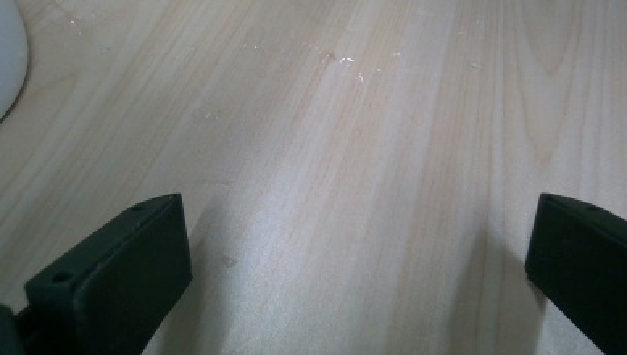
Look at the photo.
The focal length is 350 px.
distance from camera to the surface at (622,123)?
Roughly 118 millimeters.
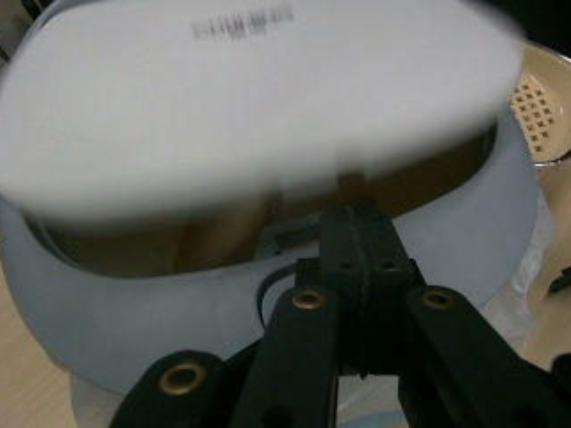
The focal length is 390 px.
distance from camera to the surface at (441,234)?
Roughly 117 millimeters.
